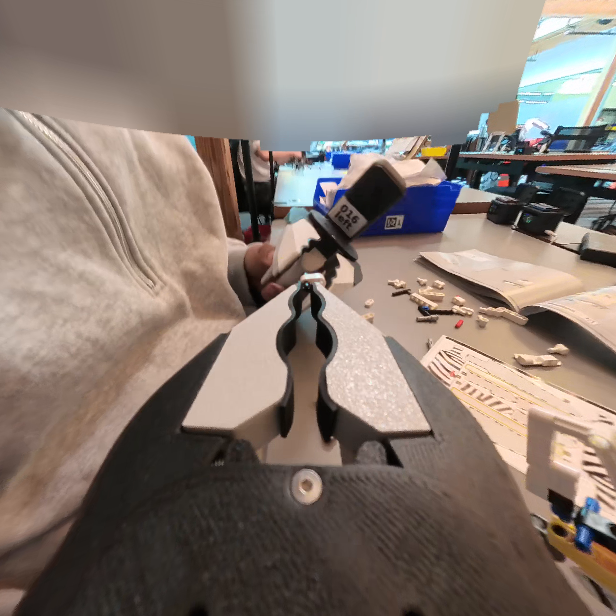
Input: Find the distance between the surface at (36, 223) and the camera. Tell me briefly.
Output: That's 135 millimeters.
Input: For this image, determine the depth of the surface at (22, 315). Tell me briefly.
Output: The depth is 121 millimeters.
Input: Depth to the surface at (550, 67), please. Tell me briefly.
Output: The camera is 4642 millimeters from the surface at (550, 67).
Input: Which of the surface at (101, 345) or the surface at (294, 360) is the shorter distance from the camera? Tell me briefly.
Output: Closer: the surface at (101, 345)
